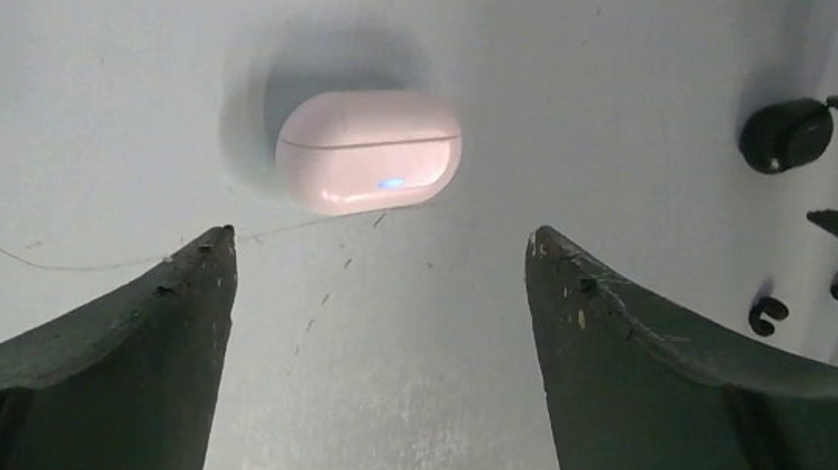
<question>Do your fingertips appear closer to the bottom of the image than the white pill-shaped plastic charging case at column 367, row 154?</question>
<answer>yes</answer>
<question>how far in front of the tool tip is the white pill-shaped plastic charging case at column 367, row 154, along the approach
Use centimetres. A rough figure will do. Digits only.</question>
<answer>5</answer>
